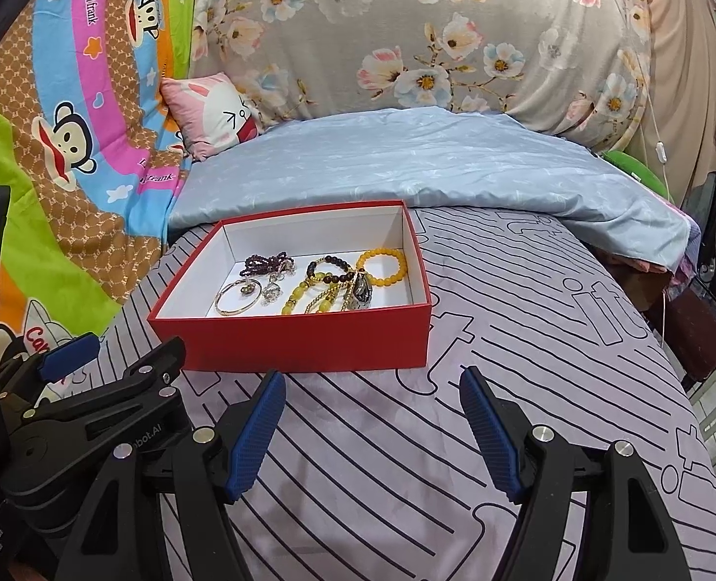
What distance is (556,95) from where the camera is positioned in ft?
2.651

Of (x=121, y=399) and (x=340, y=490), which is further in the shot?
(x=340, y=490)

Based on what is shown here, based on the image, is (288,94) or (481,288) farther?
(288,94)

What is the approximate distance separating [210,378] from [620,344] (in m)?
0.389

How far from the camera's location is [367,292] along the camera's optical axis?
296 mm

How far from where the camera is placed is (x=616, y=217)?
1.307 ft

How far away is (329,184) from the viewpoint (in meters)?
0.490

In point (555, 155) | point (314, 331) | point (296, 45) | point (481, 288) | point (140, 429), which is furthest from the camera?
point (296, 45)

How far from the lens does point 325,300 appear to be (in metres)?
0.297

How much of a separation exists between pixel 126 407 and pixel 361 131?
0.980 m

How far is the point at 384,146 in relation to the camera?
687 millimetres

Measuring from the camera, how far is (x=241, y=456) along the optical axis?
0.069 m

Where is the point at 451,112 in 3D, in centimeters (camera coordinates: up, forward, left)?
(71.2, 102.0, -36.1)

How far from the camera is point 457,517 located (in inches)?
5.48

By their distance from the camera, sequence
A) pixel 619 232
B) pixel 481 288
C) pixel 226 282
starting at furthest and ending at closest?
pixel 619 232, pixel 226 282, pixel 481 288

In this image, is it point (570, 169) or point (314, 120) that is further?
point (314, 120)

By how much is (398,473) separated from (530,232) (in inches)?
14.51

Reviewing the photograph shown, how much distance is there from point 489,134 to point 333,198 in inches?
27.48

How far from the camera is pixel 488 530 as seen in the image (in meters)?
0.128

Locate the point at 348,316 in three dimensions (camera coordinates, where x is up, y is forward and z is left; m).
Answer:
(-0.017, 0.198, 0.006)

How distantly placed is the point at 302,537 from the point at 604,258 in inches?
25.03

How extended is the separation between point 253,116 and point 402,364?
3.900 feet

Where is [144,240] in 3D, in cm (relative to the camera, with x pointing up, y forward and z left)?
(9.4, 45.9, 39.8)
